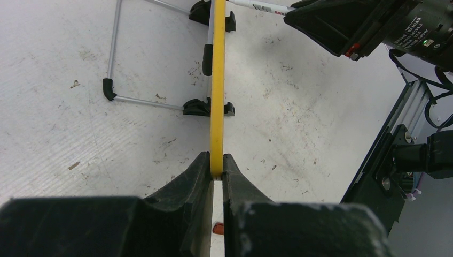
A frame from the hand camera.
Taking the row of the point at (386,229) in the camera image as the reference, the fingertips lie above it.
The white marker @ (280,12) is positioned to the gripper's right.
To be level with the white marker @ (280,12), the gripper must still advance 8 in.
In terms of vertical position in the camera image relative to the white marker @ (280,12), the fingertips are further down.
